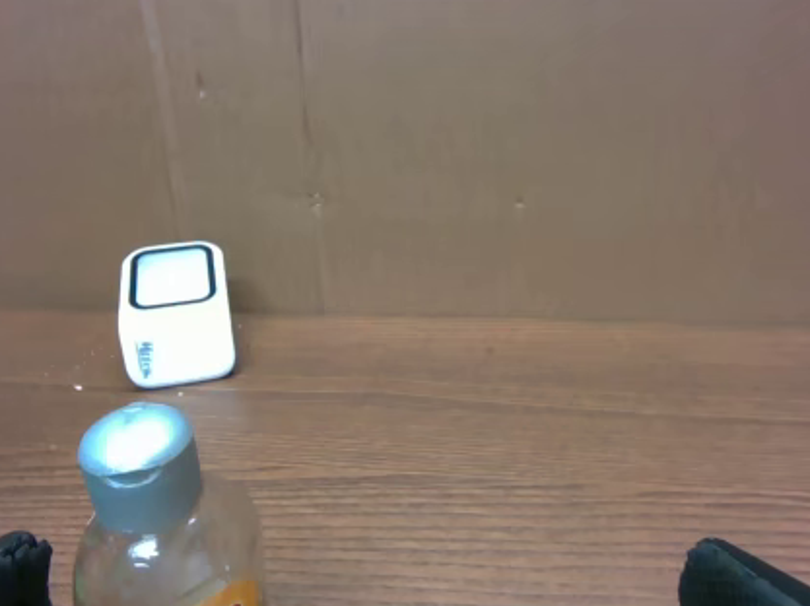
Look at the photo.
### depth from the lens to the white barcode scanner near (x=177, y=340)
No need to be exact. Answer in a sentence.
The camera sees the white barcode scanner near (x=177, y=340) at a depth of 0.51 m.

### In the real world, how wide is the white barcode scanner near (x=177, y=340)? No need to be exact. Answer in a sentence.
The real width of the white barcode scanner near (x=177, y=340) is roughly 0.09 m.

